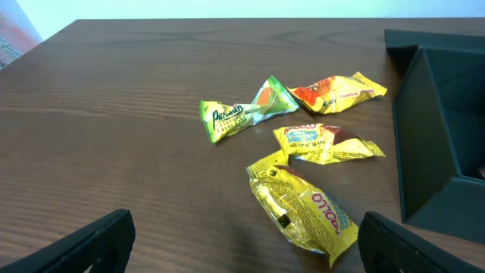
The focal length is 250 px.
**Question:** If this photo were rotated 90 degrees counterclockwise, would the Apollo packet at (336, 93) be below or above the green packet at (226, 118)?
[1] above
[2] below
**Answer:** 1

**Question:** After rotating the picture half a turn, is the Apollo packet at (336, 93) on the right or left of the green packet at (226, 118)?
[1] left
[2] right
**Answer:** 1

